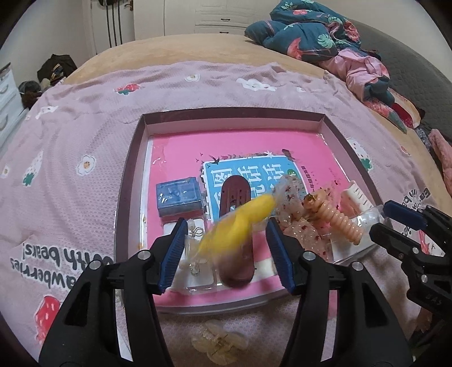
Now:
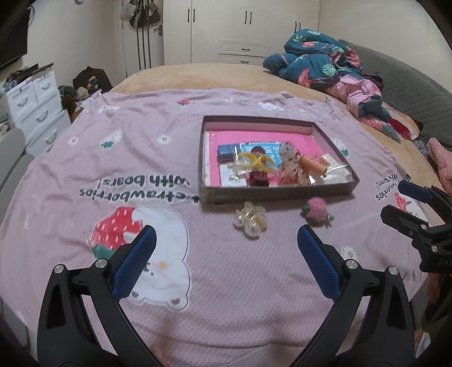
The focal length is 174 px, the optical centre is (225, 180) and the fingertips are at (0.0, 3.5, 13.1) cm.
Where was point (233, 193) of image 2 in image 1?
[185, 307]
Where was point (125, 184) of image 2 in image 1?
[43, 258]
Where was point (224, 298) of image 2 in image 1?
out of view
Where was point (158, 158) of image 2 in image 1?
[72, 211]
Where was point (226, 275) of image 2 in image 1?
out of view
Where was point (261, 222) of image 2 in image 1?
[236, 351]
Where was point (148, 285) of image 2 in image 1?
out of view
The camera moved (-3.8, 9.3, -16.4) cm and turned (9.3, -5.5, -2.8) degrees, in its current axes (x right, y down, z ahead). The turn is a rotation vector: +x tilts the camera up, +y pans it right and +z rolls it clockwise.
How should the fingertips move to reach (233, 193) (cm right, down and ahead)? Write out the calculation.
In image 1: (185, 307)
Lens distortion: too large to triangulate
Estimated depth ≈ 25.0 cm
Right of the camera = (x − centre x) × depth ÷ focal length = (233 − 225) × 25.0 ÷ 174 = 1.1 cm
Down from the camera = (y − centre y) × depth ÷ focal length = (193 − 180) × 25.0 ÷ 174 = 1.9 cm
From the fingertips = (right, down, depth) − fingertips = (1.1, 1.9, 25.0) − (0.0, 3.5, 13.1) = (1.1, -1.6, 11.9) cm
Between the fingers? no
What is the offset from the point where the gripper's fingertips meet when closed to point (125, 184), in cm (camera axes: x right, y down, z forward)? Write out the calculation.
In image 1: (43, 258)
Lens distortion: too large to triangulate
Estimated depth ≈ 27.0 cm
Right of the camera ≈ -17.7 cm
Down from the camera ≈ 0.7 cm
From the fingertips = (right, down, depth) − fingertips = (-17.7, 0.7, 27.0) − (0.0, 3.5, 13.1) = (-17.7, -2.8, 13.9) cm
Between the fingers? no
